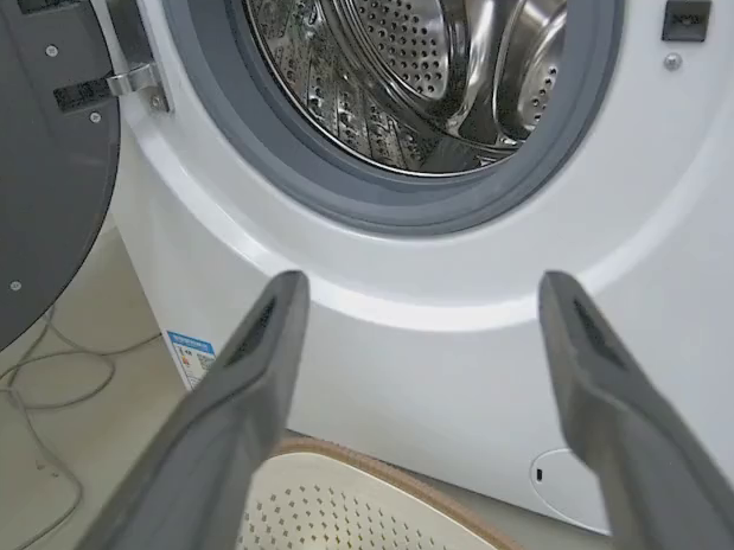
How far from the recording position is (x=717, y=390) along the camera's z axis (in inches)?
15.17

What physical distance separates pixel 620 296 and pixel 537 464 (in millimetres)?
204

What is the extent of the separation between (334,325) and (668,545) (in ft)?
1.58

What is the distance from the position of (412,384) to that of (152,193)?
300 mm

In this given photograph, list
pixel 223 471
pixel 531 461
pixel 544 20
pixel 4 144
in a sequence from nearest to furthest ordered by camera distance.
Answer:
pixel 223 471 → pixel 4 144 → pixel 531 461 → pixel 544 20

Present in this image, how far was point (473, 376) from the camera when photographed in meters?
0.49

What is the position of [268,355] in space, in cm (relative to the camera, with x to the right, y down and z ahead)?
(-1.5, 1.2, 9.3)

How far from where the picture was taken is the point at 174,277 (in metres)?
0.62

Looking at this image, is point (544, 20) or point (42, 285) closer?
point (42, 285)

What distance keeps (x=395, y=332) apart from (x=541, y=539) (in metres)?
0.26

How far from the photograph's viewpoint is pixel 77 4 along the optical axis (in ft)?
1.44

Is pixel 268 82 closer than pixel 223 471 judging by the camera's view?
No

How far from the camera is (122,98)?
510 mm

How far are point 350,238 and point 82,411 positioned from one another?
53.7 cm

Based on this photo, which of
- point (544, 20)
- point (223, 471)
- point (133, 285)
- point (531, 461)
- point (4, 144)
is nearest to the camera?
point (223, 471)

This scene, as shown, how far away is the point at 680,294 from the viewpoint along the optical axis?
0.36 meters

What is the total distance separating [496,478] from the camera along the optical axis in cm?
55.6

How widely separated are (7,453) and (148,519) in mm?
854

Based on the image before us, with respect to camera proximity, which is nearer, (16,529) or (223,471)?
(223,471)

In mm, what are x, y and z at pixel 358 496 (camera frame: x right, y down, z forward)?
(-6, 188, 507)

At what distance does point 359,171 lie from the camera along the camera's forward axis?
51.3 cm

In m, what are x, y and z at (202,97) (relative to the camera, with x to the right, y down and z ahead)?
(-0.135, -0.147, 0.489)

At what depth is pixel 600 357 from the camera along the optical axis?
0.09 meters
